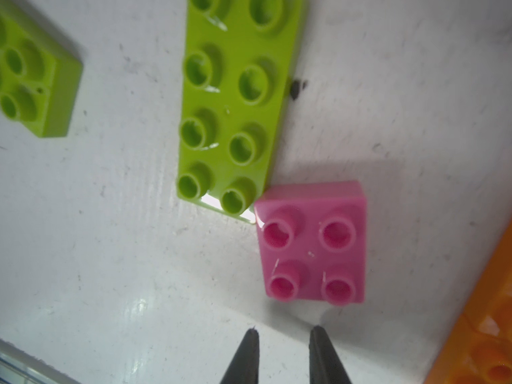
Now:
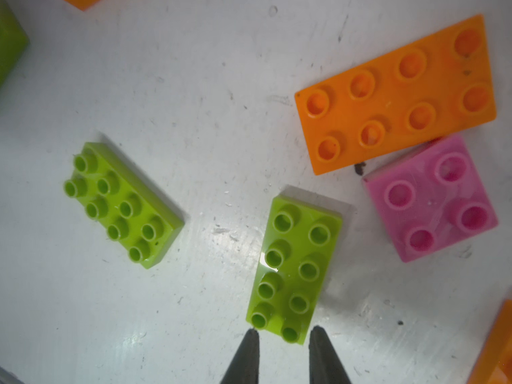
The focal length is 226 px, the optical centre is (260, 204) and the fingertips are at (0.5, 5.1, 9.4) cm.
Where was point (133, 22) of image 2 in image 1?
out of view
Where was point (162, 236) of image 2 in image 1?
[43, 76]
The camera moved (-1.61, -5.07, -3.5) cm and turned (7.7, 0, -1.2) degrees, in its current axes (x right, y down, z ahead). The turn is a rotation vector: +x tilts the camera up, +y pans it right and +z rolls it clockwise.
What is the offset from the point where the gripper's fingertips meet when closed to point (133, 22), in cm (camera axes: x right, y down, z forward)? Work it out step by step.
Match in image 1: out of view, so can't triangulate
Estimated depth ≈ 10.5 cm
Right of the camera ≈ -5.9 cm
Down from the camera ≈ -7.9 cm
From the fingertips = (right, down, depth) − fingertips = (-5.9, -7.9, 10.5) − (0.5, 5.1, 9.4) = (-6.4, -13.0, 1.1) cm
Would closing now pinch that exact spot? no
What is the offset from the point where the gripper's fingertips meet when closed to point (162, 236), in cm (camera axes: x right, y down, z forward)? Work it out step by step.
Match in image 1: (43, 76)
Lens distortion: small
Without the rotation = (43, 76) rotated by (-7.7, 0, 1.2) degrees = (59, 109)
Parallax in y = 109 − 236 = -127 px
Pixels from centre = 109 − 204 = -95 px
Depth = (focal length × move down − pixels from centre × move ahead) ÷ parallax = (226 × (-5.07) − (-95) × (-3.5)) ÷ (-127) = (-1145.82 − 332.5) ÷ (-127) = -1478.32 ÷ (-127) = 11.6 cm
Right of the camera = (x − centre x) × depth ÷ focal length = (162 − 260) × 11.6 ÷ 226 = -5.0 cm
Down from the camera = (y − centre y) × depth ÷ focal length = (236 − 204) × 11.6 ÷ 226 = 1.6 cm
From the fingertips = (right, down, depth) − fingertips = (-5.0, 1.6, 11.6) − (0.5, 5.1, 9.4) = (-5.5, -3.5, 2.2) cm
Would closing now pinch that exact spot? no
